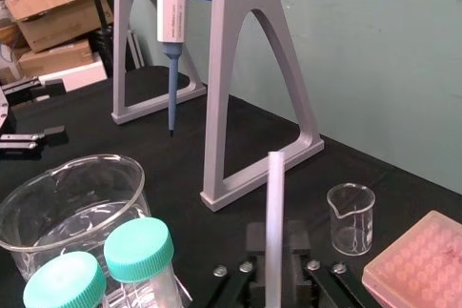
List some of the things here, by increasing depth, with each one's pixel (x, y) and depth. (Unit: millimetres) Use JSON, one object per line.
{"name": "small glass beaker", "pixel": [351, 204], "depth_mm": 333}
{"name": "cardboard box", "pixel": [78, 53], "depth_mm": 1632}

